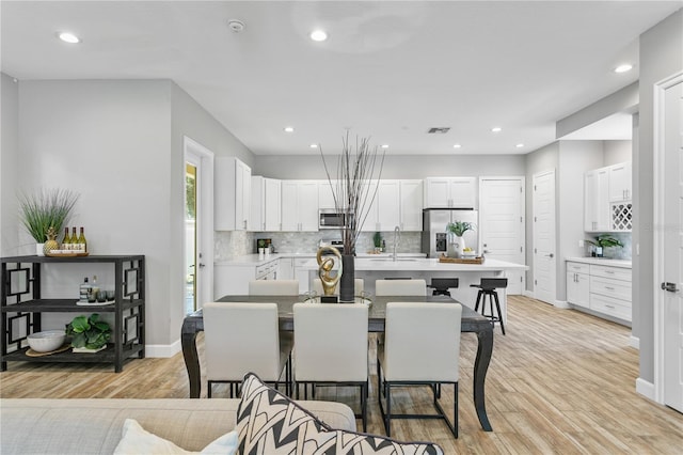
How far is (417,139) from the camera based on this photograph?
624 centimetres

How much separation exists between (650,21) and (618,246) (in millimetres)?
3986

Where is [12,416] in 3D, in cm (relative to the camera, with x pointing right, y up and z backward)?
(-88, -50, -103)

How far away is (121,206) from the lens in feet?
12.5

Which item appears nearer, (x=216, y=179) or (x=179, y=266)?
(x=179, y=266)

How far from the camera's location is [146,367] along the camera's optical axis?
354cm

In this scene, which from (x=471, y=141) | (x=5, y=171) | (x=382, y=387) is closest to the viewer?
(x=382, y=387)

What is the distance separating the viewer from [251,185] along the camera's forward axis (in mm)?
6500

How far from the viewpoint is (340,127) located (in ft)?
18.2

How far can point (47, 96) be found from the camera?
3.83 meters

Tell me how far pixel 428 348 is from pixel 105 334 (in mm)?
3060

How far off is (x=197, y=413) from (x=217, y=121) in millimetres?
4746

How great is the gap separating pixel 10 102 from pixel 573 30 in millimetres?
4994

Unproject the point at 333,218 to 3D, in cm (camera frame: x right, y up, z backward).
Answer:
(-15, 17, -724)

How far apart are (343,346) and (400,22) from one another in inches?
88.9

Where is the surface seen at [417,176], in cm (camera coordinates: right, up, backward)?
(148, 98, -753)

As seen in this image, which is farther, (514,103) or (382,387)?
(514,103)

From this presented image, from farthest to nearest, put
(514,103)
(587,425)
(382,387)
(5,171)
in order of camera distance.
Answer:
(514,103) → (5,171) → (382,387) → (587,425)

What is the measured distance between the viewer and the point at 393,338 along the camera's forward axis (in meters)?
2.31

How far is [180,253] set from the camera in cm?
404

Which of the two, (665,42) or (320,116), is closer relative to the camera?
(665,42)

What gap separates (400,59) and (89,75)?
294 cm

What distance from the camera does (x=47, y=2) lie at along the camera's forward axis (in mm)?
2525
